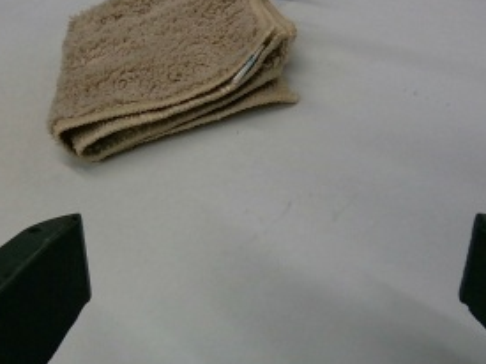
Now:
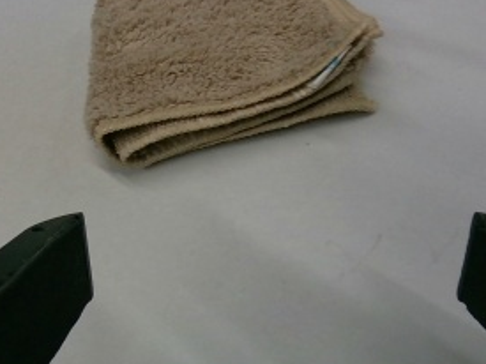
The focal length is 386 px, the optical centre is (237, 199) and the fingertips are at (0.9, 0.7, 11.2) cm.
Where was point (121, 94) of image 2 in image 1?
[78, 99]
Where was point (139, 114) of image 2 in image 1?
[91, 113]
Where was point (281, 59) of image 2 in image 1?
[216, 62]
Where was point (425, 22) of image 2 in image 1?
[345, 25]
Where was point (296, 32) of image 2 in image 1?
[229, 40]
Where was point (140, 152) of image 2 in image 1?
[94, 147]
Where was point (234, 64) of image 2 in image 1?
[174, 69]
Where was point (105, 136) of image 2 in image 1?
[61, 134]
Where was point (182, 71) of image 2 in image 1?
[131, 78]
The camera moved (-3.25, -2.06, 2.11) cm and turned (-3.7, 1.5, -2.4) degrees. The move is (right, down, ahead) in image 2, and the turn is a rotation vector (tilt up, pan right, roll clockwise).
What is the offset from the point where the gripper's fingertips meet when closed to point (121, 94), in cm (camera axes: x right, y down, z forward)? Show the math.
Same point in image 1: (78, 99)
Lens distortion: small
Corrected for the turn = (78, 99) rotated by (3.7, -1.5, 2.4) degrees = (68, 64)
Shift in x = 68 - 121 = -53 px
Pixels from centre = 68 - 237 = -169 px
Depth = (focal length * move right - pixels from centre * move ahead) / shift = (386 * (-3.25) - (-169) * 2.11) / (-53) = (-1254.5 - (-356.59)) / (-53) = -897.91 / (-53) = 16.9 cm
Right of the camera = (x - centre x) * depth / focal length = (121 - 237) * 16.9 / 386 = -5.1 cm
Down from the camera = (y - centre y) * depth / focal length = (94 - 199) * 16.9 / 386 = -4.6 cm
Offset = (right, down, depth) - fingertips = (-5.1, -4.6, 16.9) - (0.9, 0.7, 11.2) = (-6.0, -5.3, 5.7) cm
Would closing now pinch that exact spot? no
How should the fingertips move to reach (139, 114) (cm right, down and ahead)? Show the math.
Same point in image 1: (91, 113)
Lens distortion: small
Corrected for the turn = (91, 113) rotated by (3.7, -1.5, 2.4) degrees = (81, 79)
Shift in x = 81 - 139 = -58 px
Pixels from centre = 81 - 237 = -156 px
Depth = (focal length * move right - pixels from centre * move ahead) / shift = (386 * (-3.25) - (-156) * 2.11) / (-58) = (-1254.5 - (-329.16)) / (-58) = -925.34 / (-58) = 16.0 cm
Right of the camera = (x - centre x) * depth / focal length = (139 - 237) * 16.0 / 386 = -4.1 cm
Down from the camera = (y - centre y) * depth / focal length = (114 - 199) * 16.0 / 386 = -3.5 cm
Offset = (right, down, depth) - fingertips = (-4.1, -3.5, 16.0) - (0.9, 0.7, 11.2) = (-5.0, -4.2, 4.8) cm
Would closing now pinch that exact spot? no
